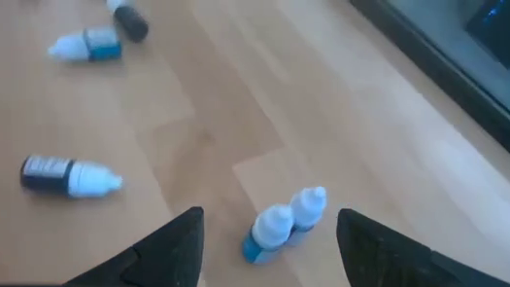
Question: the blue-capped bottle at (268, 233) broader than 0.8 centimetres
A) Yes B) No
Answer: A

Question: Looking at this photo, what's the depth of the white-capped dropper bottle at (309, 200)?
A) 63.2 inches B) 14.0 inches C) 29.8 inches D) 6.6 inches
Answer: D

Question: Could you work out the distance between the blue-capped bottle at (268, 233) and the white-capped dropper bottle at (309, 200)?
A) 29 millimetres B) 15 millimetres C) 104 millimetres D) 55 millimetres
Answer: A

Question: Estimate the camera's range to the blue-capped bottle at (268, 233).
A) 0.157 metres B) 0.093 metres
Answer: A

